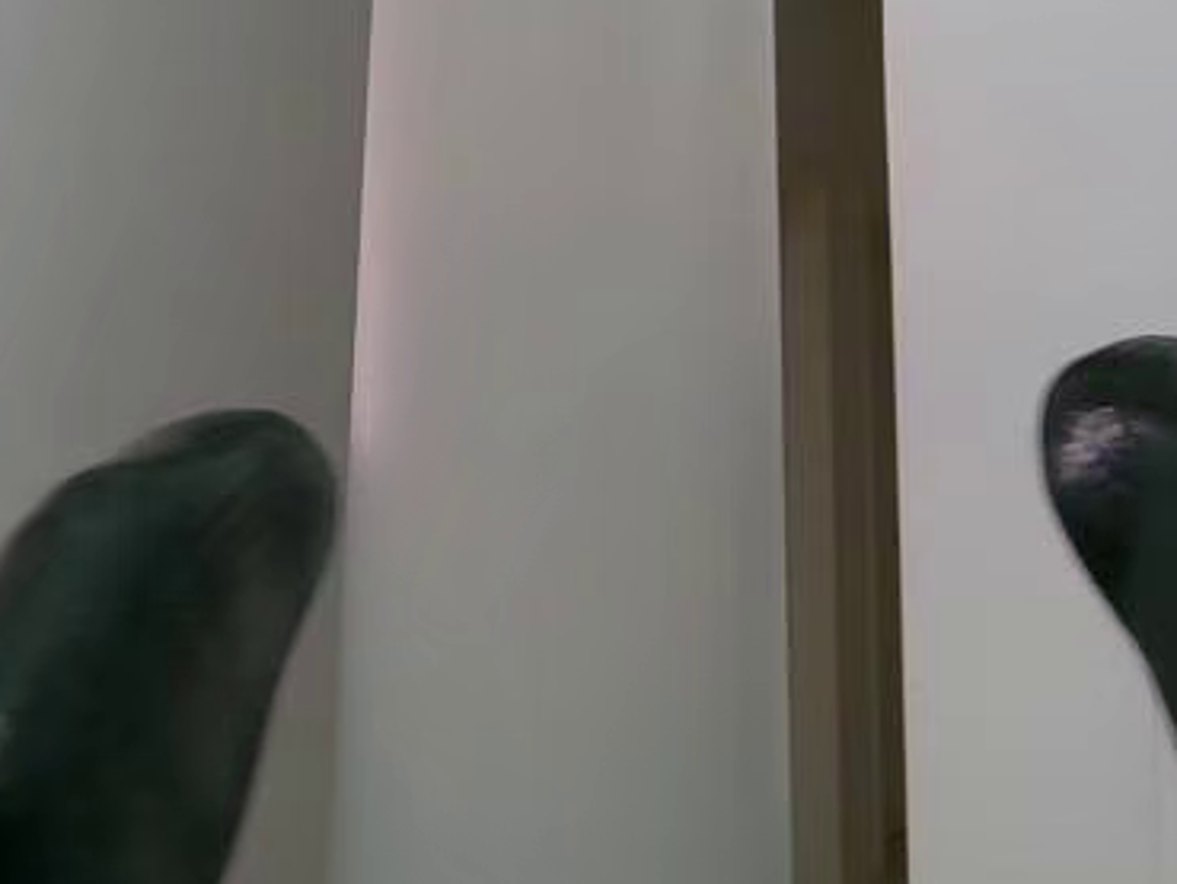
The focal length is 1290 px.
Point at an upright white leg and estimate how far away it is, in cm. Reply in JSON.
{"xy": [569, 378], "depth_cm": 9.0}
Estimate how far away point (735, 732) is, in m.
0.09
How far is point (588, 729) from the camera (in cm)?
8.8
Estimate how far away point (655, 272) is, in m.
0.09
